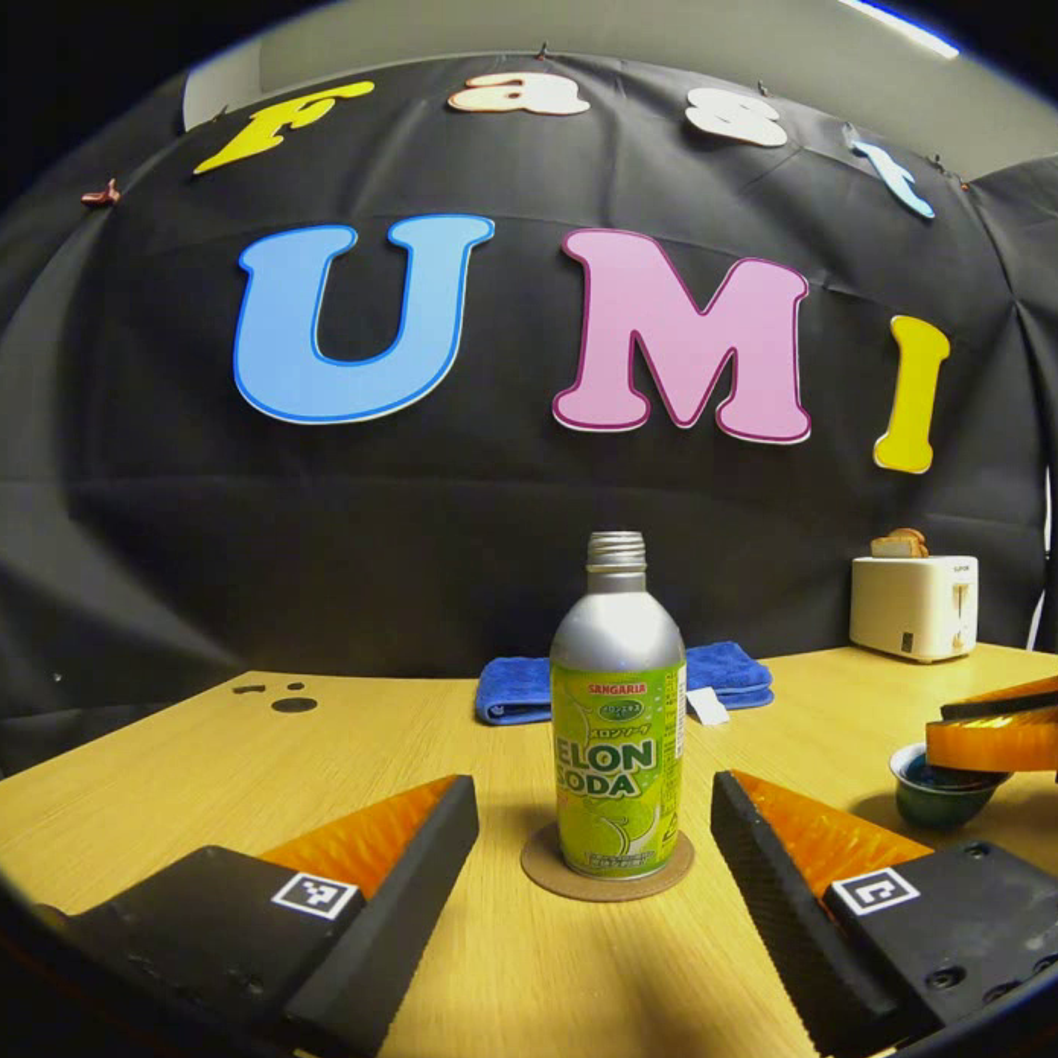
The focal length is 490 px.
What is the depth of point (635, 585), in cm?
20.4
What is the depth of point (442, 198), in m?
0.426
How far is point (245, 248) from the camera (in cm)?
37.4
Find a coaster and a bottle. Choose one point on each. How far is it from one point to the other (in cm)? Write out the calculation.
Coaster: at (554, 877), depth: about 20.1 cm
Bottle: at (615, 644), depth: about 19.0 cm
Gap across the image: about 15.2 cm
Depth gap = 20.1 - 19.0 = 1.1 cm
Straight-line distance = sqrt(gap across the image^2 + depth gap^2) = sqrt(15.2^2 + 1.1^2) = 15.2 cm
